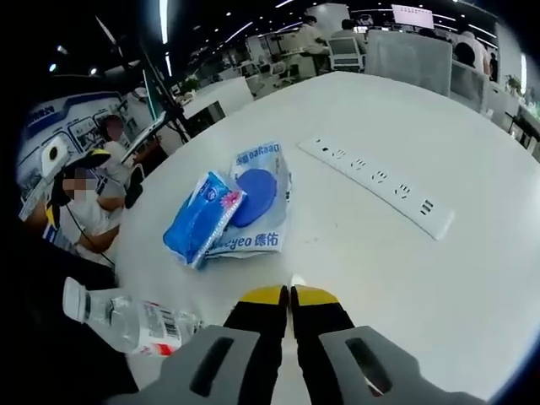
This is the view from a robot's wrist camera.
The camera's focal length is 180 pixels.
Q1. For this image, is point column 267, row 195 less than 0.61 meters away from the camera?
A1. Yes.

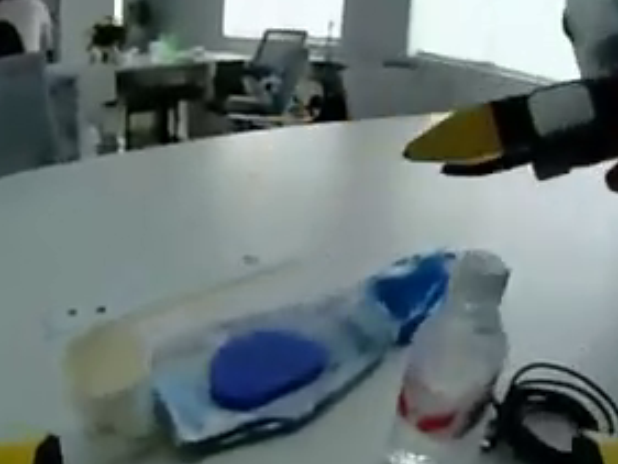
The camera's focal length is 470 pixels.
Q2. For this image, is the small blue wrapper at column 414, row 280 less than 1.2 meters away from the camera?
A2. Yes.

